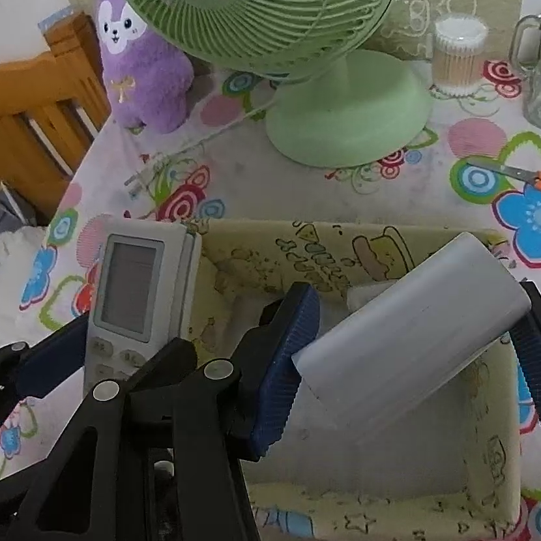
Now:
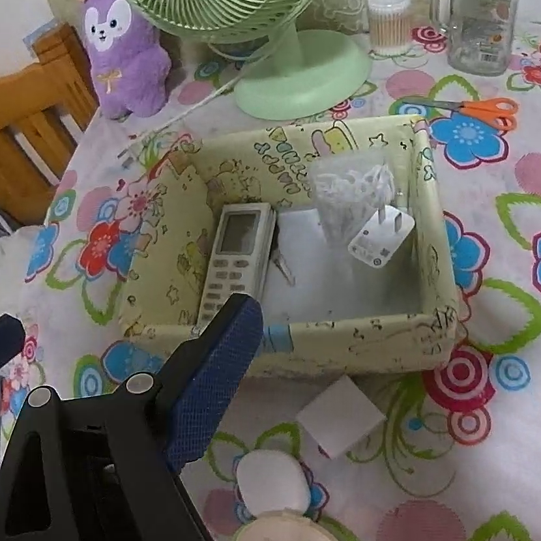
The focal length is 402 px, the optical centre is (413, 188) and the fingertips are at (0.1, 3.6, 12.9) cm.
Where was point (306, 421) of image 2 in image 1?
out of view
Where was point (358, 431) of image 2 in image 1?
out of view
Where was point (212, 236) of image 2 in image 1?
[220, 326]
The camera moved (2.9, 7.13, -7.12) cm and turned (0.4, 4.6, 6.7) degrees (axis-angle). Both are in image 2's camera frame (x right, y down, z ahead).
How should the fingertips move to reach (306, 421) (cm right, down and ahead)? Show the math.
Same point in image 1: out of view, so can't triangulate
Depth ≈ 21.8 cm
Right of the camera ≈ -6.8 cm
Down from the camera ≈ 14.8 cm
From the fingertips = (right, down, depth) - fingertips = (-6.8, 14.8, 21.8) - (0.1, 3.6, 12.9) = (-6.9, 11.2, 8.9) cm
Between the fingers? no
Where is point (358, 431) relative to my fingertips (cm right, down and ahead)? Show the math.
Same point in image 1: out of view, so can't triangulate
Depth ≈ 21.5 cm
Right of the camera ≈ -3.4 cm
Down from the camera ≈ 15.1 cm
From the fingertips = (right, down, depth) - fingertips = (-3.4, 15.1, 21.5) - (0.1, 3.6, 12.9) = (-3.5, 11.5, 8.6) cm
Between the fingers? no
